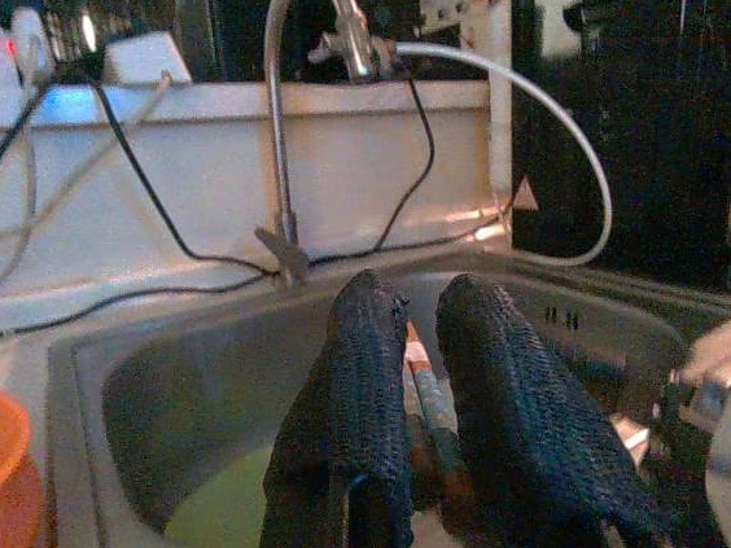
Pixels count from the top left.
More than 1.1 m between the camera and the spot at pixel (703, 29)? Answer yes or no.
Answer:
no
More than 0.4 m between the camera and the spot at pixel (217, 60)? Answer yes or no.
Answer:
yes
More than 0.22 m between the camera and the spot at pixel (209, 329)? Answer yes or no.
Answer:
yes
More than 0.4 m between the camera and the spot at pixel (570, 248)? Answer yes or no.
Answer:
yes
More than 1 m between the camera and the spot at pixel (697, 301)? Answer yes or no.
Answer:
no
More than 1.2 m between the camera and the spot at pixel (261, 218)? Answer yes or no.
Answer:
no
